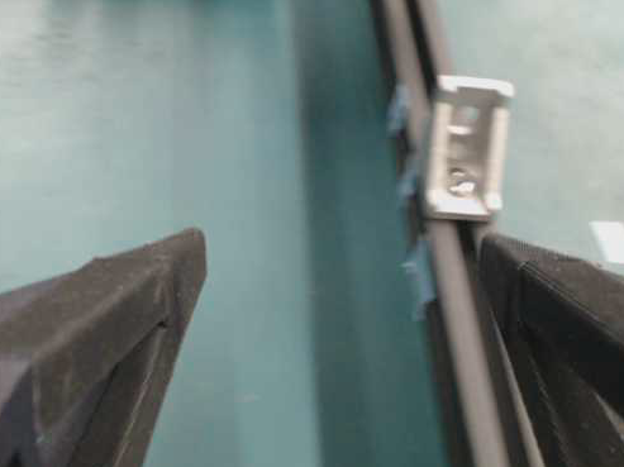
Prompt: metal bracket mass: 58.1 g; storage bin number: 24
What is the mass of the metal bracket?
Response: 58.1 g

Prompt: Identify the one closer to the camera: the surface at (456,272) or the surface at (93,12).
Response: The surface at (456,272)

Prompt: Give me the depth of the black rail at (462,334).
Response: 19.4 centimeters

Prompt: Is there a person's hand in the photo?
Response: No, there isn't.

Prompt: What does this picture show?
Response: Two dark gripper fingers reach in from the sides above a blurry green surface, with a silver metal bracket sitting on a long dark rail.

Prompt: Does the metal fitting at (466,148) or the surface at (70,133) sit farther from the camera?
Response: The surface at (70,133)

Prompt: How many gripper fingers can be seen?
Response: There are two gripper fingers in view.

